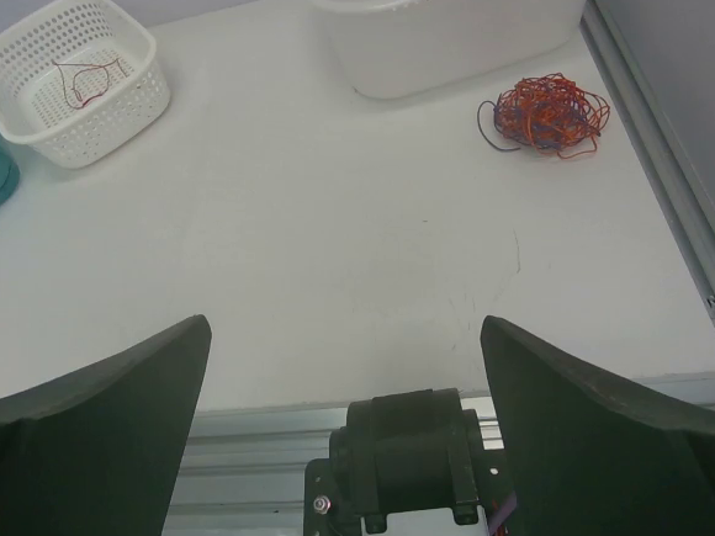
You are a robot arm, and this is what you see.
depth of point [19, 110] = 767 mm.
Euclidean point [284, 253]–point [321, 235] = 46 mm.
point [80, 24] distance from viewpoint = 827 mm.
point [291, 409] observed depth = 446 mm.
point [102, 154] vs point [321, 235] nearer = Point [321, 235].
point [6, 234] depth value = 644 mm.
